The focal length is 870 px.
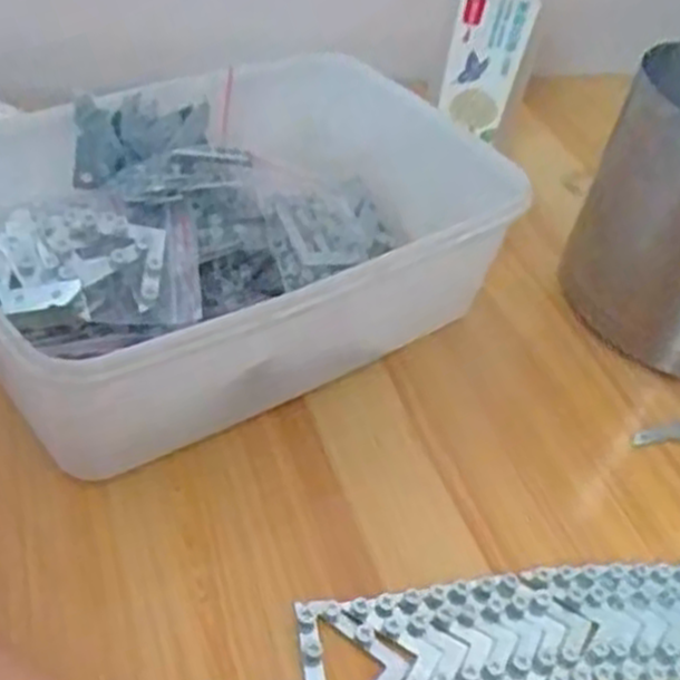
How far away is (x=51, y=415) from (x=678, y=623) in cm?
26.1

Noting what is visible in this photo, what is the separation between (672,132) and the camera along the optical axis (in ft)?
1.401

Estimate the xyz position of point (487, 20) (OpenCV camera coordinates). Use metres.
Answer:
(0.084, -0.184, 0.521)

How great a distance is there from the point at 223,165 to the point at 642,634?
28.0 centimetres

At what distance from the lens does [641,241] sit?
0.455m

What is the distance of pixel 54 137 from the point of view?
0.436 meters

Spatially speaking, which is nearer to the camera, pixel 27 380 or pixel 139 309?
pixel 27 380

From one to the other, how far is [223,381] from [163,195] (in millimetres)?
103

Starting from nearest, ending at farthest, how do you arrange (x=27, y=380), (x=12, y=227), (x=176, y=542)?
(x=27, y=380) → (x=176, y=542) → (x=12, y=227)

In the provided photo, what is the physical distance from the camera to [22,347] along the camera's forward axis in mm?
306

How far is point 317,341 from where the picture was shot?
382 mm

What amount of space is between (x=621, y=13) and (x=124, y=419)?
0.551m

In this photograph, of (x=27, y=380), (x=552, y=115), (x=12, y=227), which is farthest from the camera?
(x=552, y=115)

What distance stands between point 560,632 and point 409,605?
59mm

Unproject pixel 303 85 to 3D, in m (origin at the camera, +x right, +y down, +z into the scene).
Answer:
(-0.021, -0.145, 0.506)

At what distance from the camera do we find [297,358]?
15.08 inches

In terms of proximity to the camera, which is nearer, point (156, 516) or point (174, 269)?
point (156, 516)

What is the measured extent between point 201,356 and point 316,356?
75 mm

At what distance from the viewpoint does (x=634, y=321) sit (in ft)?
1.537

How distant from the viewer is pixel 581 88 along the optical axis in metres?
0.744

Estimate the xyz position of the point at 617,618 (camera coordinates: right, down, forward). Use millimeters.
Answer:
(110, 111, 350)

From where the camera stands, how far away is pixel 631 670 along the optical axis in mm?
333

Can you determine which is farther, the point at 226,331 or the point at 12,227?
the point at 12,227
